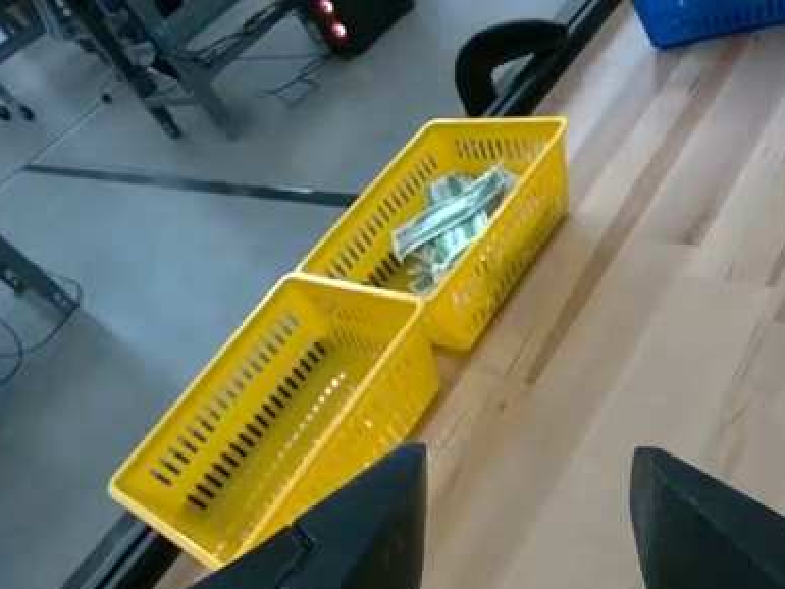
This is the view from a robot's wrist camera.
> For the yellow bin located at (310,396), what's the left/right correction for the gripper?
10.8cm to the left
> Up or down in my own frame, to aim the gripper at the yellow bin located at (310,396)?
down
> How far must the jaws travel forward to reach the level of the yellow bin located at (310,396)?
26.5cm
